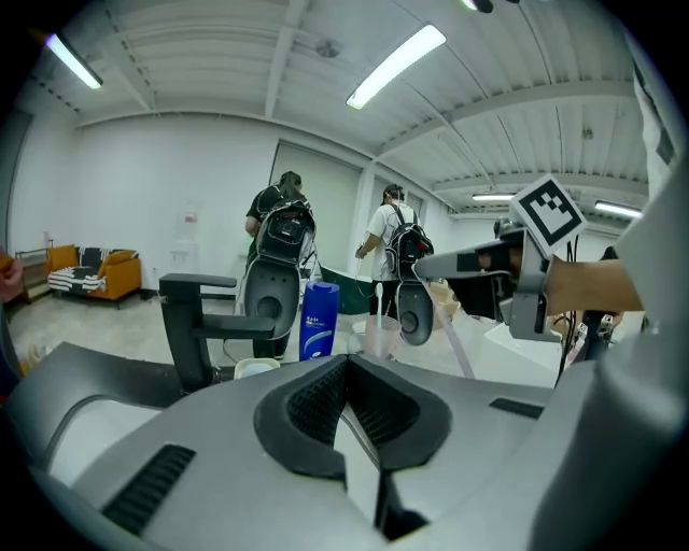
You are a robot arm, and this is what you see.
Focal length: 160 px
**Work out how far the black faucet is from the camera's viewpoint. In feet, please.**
I don't see the black faucet anywhere in the frame.

**Find a pink cup and give the pixel.**
(380, 336)

**Say how far the surface at (359, 282) is from the blue bottle at (318, 320). In feet, please.**
Best guess: 7.0 feet.

